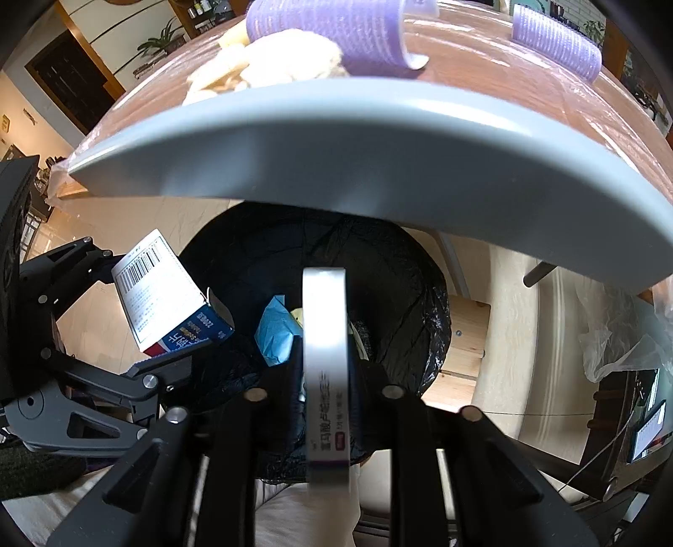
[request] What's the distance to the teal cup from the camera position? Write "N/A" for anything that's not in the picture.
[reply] N/A
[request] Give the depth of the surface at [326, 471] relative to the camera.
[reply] I'd estimate 3.0 inches.
